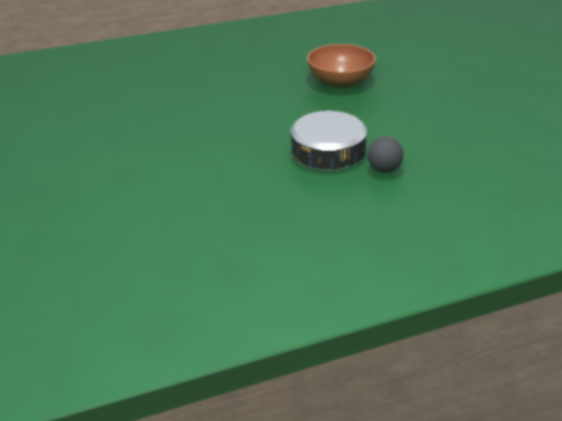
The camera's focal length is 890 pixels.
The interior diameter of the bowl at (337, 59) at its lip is 8 centimeters.
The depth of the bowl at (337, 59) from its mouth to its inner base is 3 centimeters.
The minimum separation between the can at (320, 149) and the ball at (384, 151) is 1 centimeter.
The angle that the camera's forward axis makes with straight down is 56°.
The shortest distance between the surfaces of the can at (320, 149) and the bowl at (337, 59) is 10 centimeters.
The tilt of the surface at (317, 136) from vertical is 89°.
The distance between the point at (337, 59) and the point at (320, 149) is 27 centimeters.
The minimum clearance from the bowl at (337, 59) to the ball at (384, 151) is 16 centimeters.
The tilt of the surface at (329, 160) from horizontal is 90°.
